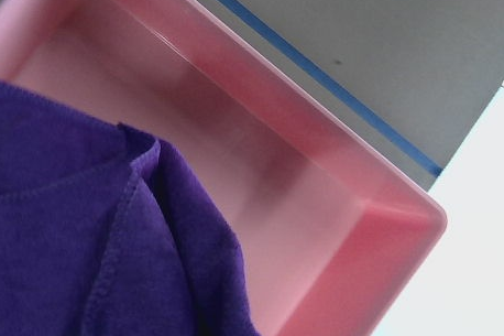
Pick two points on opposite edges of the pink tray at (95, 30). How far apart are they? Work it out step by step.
Physical size ≈ 31.9 cm
Edges: (1, 2), (376, 321)
Size in the image = √((376 - 1)² + (321 - 2)²) = 492 px
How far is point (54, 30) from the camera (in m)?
0.395
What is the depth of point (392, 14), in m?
0.450
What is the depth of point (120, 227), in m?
0.201
